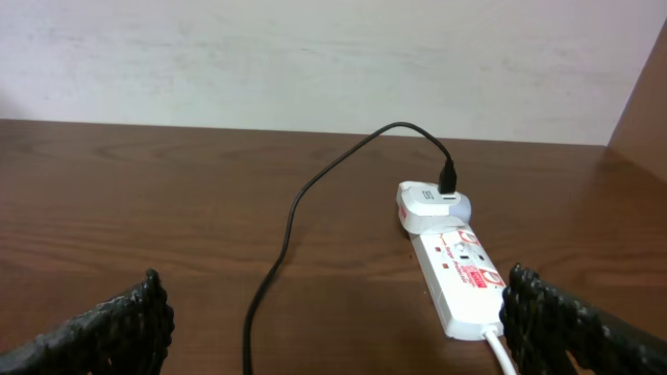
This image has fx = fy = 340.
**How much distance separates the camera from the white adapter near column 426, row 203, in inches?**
about 13.7 in

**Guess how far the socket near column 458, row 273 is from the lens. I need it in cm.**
about 29.1 cm

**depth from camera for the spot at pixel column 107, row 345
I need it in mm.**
about 72 mm

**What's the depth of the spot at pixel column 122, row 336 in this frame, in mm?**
about 76 mm

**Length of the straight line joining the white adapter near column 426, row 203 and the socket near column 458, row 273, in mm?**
about 82 mm

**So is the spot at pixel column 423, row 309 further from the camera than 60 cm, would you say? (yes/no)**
no

